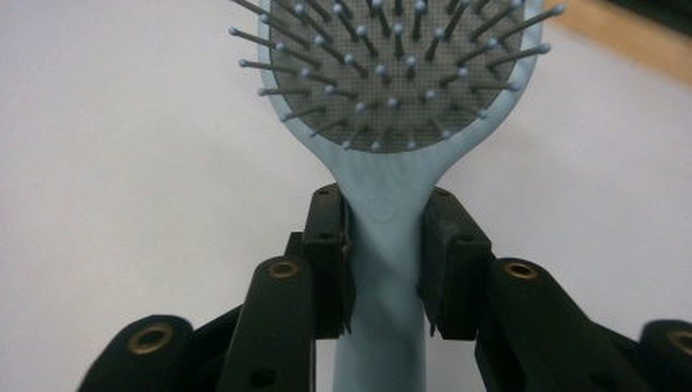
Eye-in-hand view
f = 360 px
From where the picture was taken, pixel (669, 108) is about 266 millimeters away.
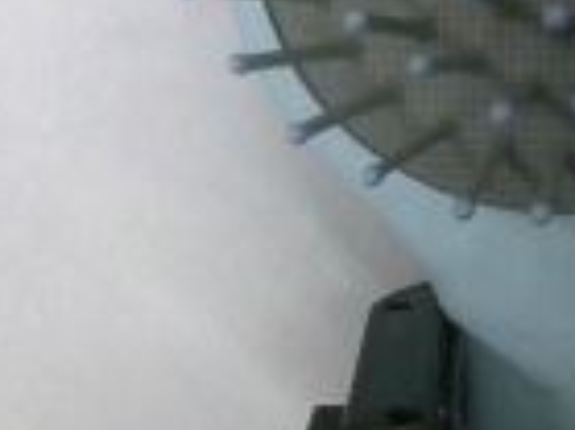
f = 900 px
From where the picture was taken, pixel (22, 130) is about 113 millimeters away.
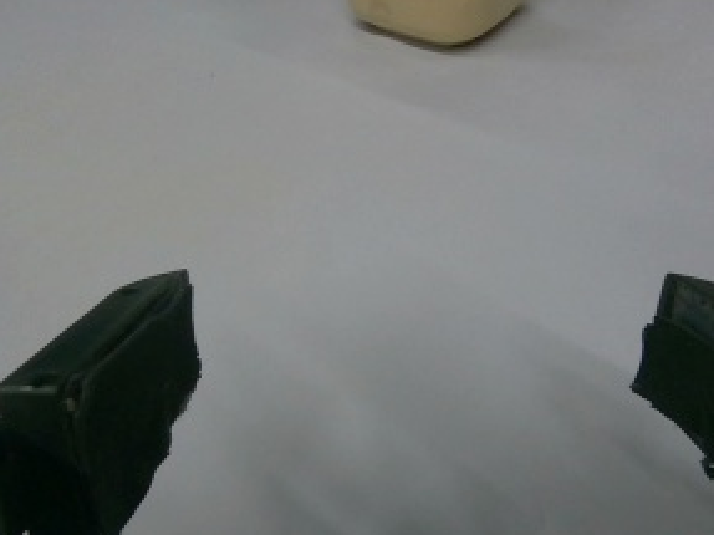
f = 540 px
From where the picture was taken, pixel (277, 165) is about 217 millimeters away.
